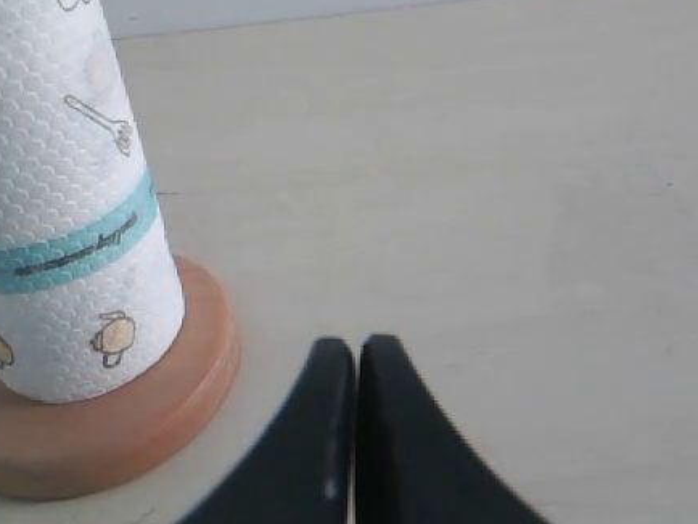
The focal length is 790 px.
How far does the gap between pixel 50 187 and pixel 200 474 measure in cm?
13.1

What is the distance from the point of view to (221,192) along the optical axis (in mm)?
473

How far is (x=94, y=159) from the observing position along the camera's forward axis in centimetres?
26.3

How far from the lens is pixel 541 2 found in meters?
0.633

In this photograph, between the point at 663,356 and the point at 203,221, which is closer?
the point at 663,356

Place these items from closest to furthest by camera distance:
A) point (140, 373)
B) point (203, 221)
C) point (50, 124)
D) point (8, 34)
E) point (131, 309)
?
point (8, 34) → point (50, 124) → point (131, 309) → point (140, 373) → point (203, 221)

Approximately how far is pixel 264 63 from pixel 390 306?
290 mm

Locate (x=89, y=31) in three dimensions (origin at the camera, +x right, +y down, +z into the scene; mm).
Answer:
(-81, -72, 243)

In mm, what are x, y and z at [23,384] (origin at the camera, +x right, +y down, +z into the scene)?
(-128, 48, 324)

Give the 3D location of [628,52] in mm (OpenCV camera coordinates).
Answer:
(198, -149, 550)

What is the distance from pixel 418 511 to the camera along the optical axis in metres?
0.075

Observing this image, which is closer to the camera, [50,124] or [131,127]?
[50,124]

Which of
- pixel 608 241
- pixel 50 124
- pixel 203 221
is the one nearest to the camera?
pixel 50 124

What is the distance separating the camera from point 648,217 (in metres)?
0.411

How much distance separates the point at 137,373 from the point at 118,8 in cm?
41.6

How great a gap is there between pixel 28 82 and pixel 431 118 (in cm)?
31.7

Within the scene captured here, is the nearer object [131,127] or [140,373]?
[131,127]

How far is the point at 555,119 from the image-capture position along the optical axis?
494 mm

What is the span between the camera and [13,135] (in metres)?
0.242

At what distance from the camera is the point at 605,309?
366 mm

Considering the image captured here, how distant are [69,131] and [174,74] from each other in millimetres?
367

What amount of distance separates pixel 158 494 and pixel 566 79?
37.3cm

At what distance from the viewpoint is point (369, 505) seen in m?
0.097
